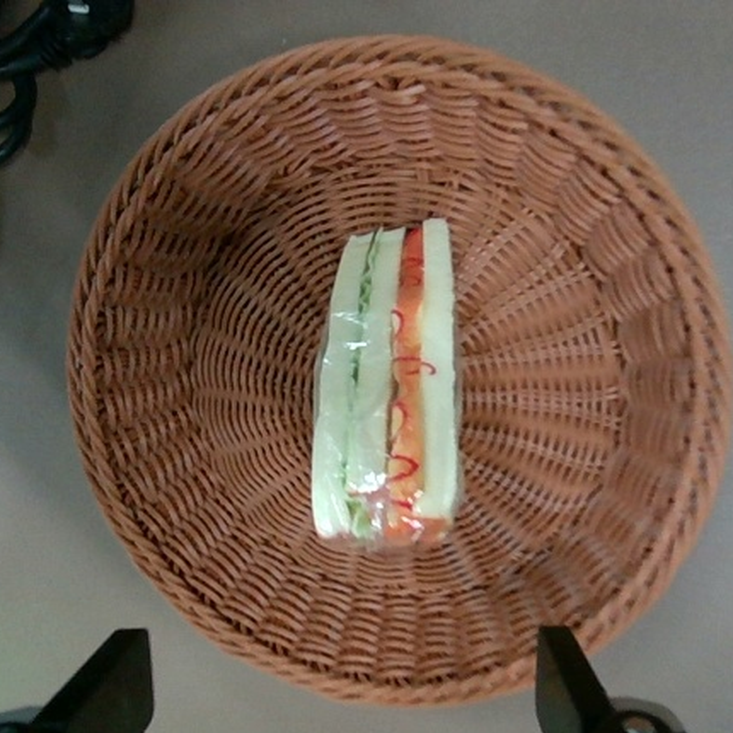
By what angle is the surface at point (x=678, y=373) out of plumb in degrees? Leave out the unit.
31
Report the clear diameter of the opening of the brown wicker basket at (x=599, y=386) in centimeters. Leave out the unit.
27.1
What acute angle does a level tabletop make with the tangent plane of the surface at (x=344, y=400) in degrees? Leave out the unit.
44
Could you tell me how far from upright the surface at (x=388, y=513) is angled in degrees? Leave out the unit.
73
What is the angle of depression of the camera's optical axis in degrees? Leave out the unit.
72
